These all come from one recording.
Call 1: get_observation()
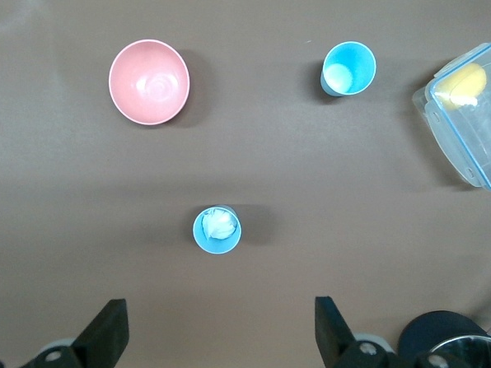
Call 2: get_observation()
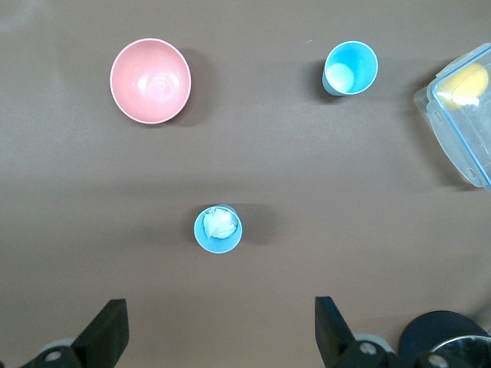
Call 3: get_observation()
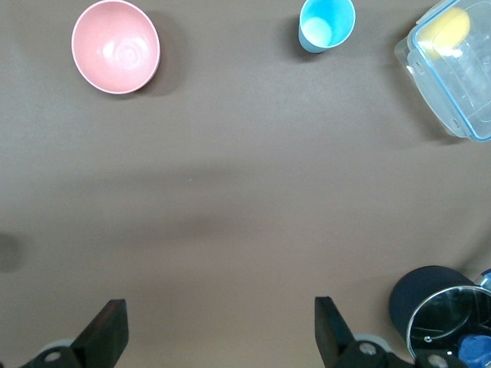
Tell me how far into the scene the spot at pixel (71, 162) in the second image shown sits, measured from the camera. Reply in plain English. I'd say 58.9 cm.
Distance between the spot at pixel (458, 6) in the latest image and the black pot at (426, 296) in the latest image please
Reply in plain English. roughly 44.2 cm
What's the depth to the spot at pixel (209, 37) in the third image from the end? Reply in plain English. It's about 55.1 cm away.
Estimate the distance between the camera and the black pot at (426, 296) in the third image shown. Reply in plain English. 51.8 cm.
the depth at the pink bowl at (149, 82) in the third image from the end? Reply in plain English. The camera is 55.4 cm from the pink bowl at (149, 82) in the third image from the end.
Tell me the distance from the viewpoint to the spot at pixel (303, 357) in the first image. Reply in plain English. Roughly 60.8 cm.
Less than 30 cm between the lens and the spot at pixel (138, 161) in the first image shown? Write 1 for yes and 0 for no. 0
